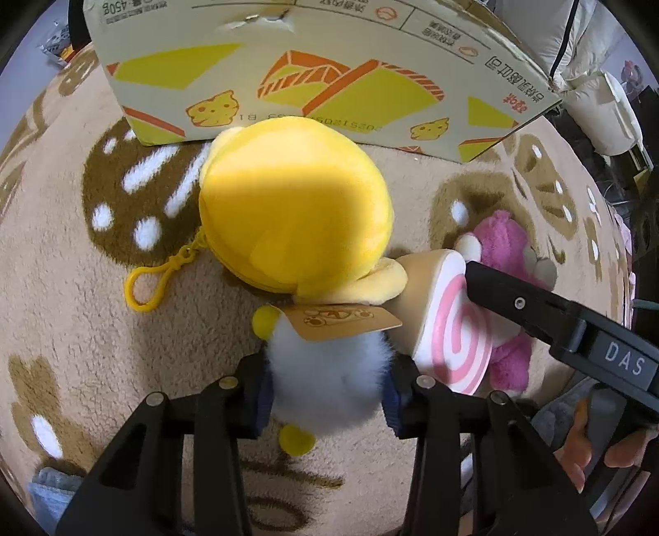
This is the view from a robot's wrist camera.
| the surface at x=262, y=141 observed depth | 9.6 centimetres |
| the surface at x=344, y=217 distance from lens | 9.3 centimetres |
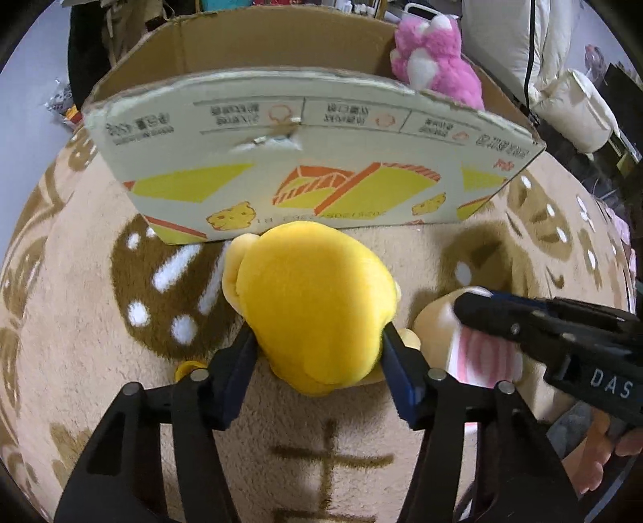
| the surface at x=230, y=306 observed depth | 14.2 centimetres |
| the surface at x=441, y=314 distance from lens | 12.4 centimetres |
